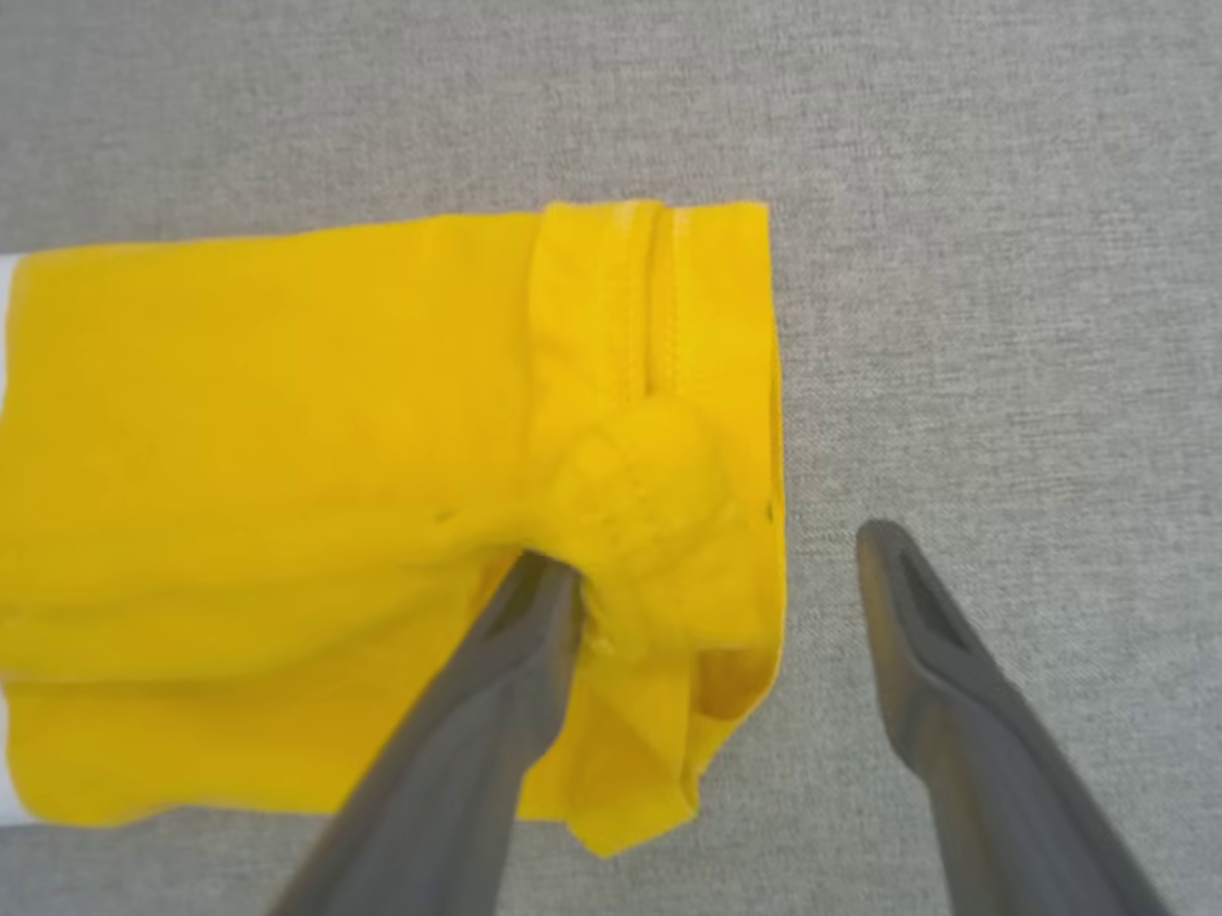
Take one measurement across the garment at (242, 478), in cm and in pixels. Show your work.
Actual span ≈ 9.9 cm
Edges: (242, 239), (242, 806)
Span in pixels = 806 − 239 = 567 px
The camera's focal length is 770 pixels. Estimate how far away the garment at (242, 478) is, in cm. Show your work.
Depth = focal length × actual span ÷ span in pixels = 770 × 9.9 ÷ 567 = 13.4 cm
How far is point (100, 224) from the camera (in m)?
0.153
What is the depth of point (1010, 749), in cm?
7.3
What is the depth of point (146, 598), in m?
0.115
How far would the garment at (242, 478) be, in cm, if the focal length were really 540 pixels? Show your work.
Depth = focal length × actual span ÷ span in pixels = 540 × 9.9 ÷ 567 = 9.4 cm
